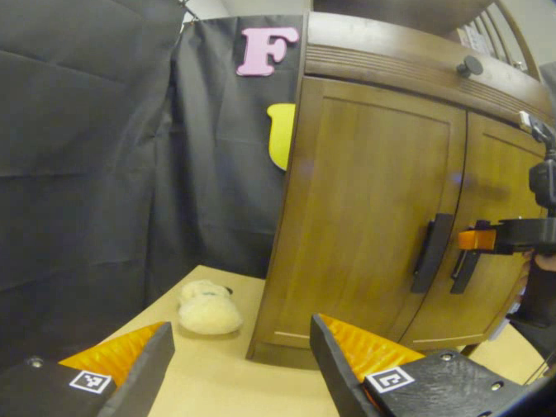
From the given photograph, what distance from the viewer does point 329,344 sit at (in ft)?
0.336

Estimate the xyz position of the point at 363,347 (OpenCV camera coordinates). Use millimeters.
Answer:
(40, 69, 97)

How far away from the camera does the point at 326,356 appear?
3.95 inches

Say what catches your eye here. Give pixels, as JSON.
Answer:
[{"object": "shoe cabinet", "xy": [400, 203]}]

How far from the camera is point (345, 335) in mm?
109

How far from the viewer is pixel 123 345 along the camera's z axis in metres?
0.089

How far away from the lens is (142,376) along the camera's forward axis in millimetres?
74

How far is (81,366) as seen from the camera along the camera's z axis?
6.4 cm

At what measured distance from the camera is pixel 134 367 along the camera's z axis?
0.075 m

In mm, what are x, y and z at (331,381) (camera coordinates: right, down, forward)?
(26, 81, 87)

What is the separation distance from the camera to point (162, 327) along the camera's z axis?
115 millimetres
